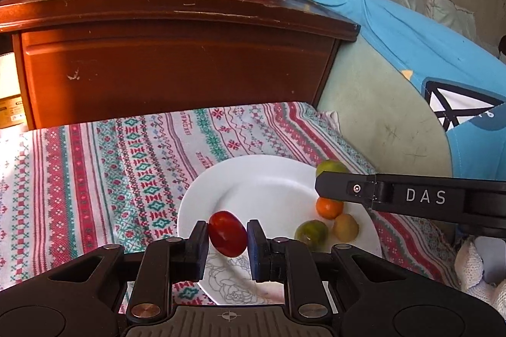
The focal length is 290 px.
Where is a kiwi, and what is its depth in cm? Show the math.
Position in the image: (345, 226)
Edge pixels: (335, 238), (355, 218)
Size in the image = sqrt((355 - 335)**2 + (238 - 218)**2) = 28 px
Physical size ~ 2.6 cm
Distance from the camera = focal length * physical size / size in the image = 290 * 2.6 / 28 = 26.9 cm
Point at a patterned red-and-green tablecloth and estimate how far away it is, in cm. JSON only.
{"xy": [77, 182], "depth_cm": 25.6}
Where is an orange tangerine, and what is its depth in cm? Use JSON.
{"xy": [329, 208], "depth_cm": 27.0}
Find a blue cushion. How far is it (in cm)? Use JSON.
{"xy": [440, 78], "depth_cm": 26.8}
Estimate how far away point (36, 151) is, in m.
0.263
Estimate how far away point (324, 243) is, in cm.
23.8
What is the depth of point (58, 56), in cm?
25.7
